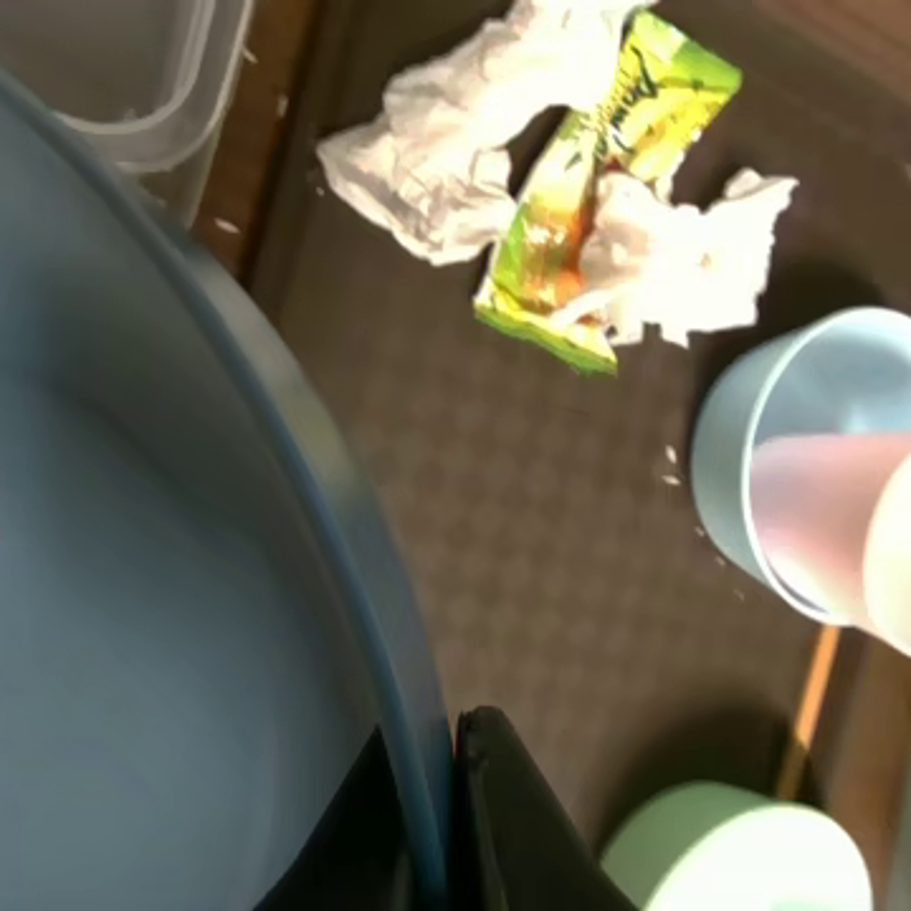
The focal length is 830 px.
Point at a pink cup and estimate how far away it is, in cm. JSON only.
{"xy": [892, 509], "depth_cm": 25.8}
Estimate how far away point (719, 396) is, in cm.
32.5
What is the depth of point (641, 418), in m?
0.326
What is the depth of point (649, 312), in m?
0.297
